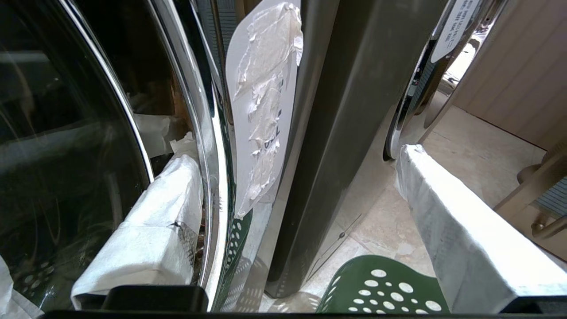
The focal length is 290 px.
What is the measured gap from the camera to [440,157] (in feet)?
3.737

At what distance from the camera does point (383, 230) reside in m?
0.829

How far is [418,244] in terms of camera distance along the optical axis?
2.635 feet
